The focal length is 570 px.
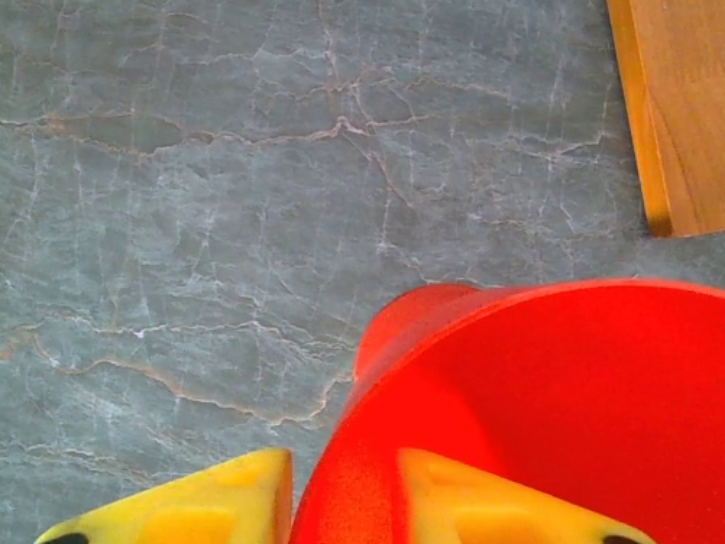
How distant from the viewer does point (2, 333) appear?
0.778ft

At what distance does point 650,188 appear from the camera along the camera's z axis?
0.723 feet

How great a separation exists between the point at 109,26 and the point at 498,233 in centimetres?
18.6

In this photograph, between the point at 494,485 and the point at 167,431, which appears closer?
the point at 494,485

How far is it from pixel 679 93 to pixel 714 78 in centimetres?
1.3

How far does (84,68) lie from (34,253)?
0.082m

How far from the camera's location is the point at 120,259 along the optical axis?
9.28 inches

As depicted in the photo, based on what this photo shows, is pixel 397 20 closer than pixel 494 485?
No

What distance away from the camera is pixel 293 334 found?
0.235m

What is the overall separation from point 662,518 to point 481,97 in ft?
0.561

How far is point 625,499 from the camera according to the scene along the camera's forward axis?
0.113m

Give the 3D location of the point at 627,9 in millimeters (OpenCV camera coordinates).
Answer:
(100, -99, 214)

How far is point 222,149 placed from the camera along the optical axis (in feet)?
0.769

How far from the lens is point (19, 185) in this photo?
23.6 cm

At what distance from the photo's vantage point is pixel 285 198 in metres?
0.234

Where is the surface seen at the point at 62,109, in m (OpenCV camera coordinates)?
(-0.129, -0.070, 0.236)

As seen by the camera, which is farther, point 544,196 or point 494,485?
point 544,196
